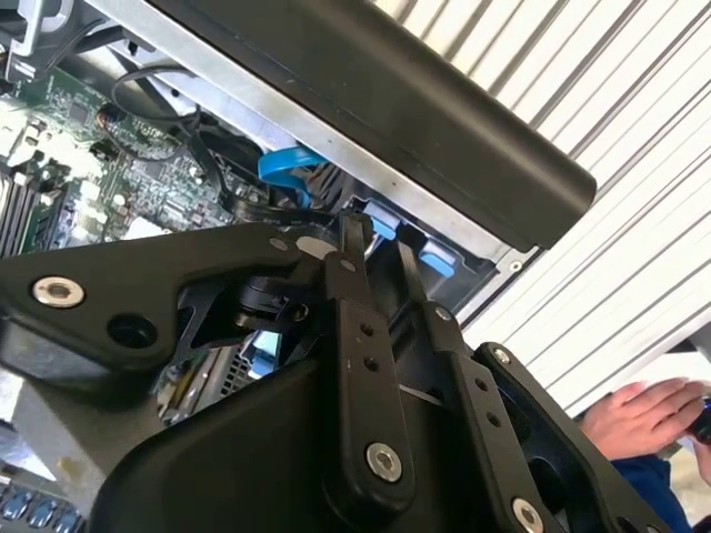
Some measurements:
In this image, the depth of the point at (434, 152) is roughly 15.8 centimetres.
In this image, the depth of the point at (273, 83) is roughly 14.9 centimetres.
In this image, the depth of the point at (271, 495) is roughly 6.0 centimetres.
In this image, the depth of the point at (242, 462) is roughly 6.3 centimetres.
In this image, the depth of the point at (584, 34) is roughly 27.5 centimetres.
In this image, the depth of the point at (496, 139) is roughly 15.8 centimetres.
